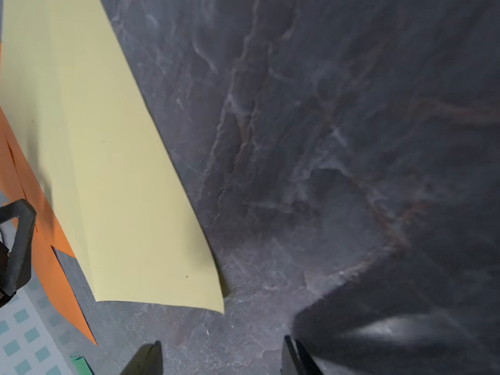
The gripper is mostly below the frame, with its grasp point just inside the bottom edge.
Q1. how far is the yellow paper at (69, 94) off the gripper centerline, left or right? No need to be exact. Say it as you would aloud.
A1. left by eighty-two millimetres

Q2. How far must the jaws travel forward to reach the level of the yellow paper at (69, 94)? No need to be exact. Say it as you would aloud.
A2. ninety-three millimetres

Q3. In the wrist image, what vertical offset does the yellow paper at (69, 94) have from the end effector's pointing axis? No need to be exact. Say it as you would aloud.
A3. up by eighty millimetres

